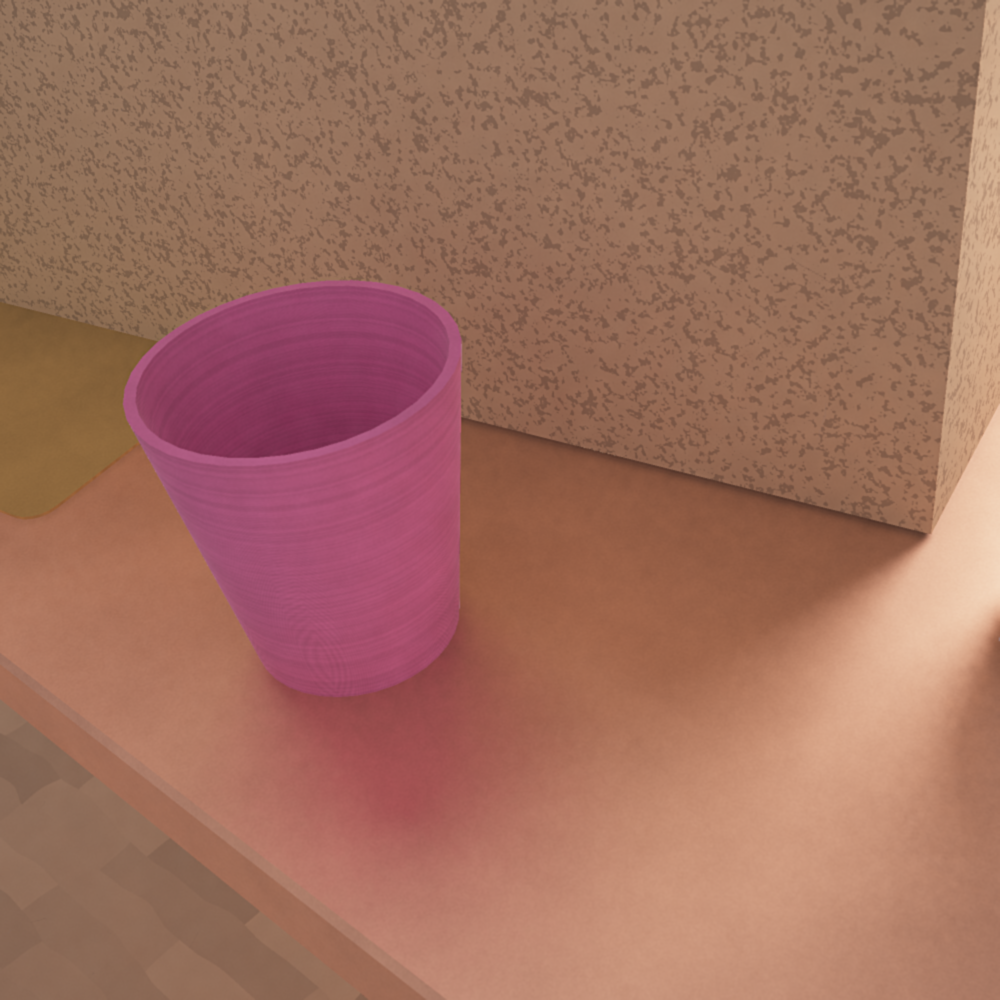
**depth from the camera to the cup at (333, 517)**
31.0 cm

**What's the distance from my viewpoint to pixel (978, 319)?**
36.4 cm

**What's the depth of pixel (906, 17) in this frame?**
30.0 cm

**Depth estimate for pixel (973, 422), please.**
39.5 cm

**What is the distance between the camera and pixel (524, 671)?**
35.8 cm

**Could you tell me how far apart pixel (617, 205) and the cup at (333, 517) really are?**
12.8 cm

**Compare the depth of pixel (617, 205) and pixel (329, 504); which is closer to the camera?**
pixel (329, 504)

